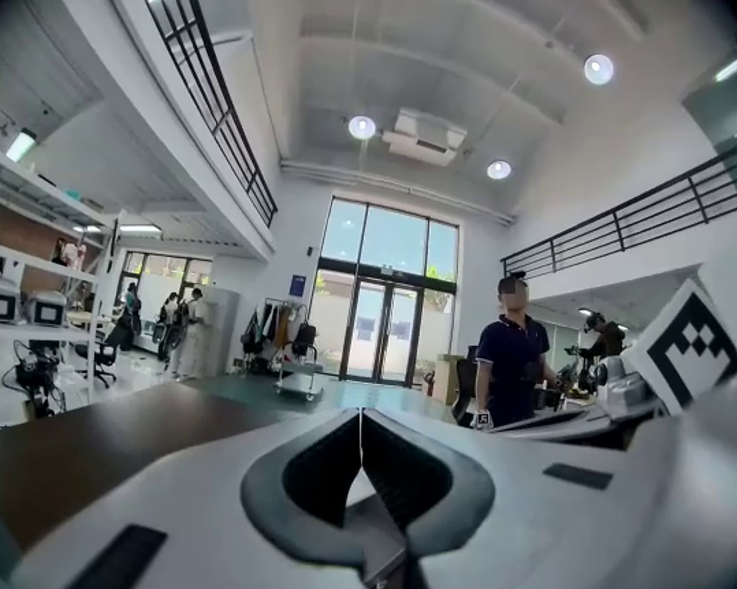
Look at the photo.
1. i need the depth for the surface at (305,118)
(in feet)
13.3
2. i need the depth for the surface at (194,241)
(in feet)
13.1
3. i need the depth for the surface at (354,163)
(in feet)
16.4
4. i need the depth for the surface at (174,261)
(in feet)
13.4
